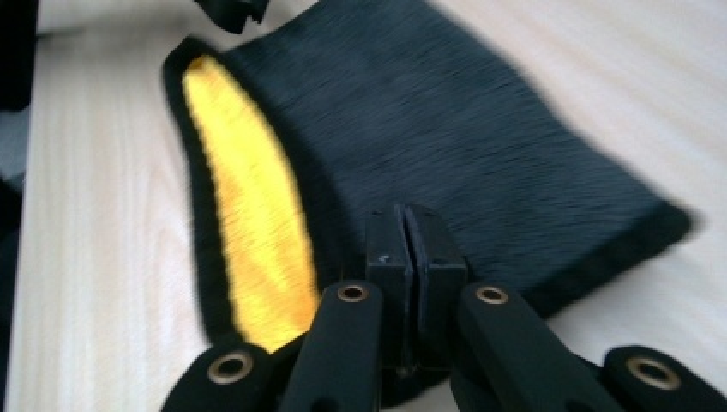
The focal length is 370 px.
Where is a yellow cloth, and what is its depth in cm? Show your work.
Position in the image: (261, 215)
Opposite edges: (218, 208), (297, 191)
Size in pixels = sqrt((297 - 218)^2 + (208 - 191)^2) = 81 px
Real size ≈ 3.6 cm
Depth = focal length * real size / size in pixels = 370 * 3.6 / 81 = 16.4 cm
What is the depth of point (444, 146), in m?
0.166
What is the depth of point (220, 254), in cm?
14.7
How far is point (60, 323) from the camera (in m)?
0.151
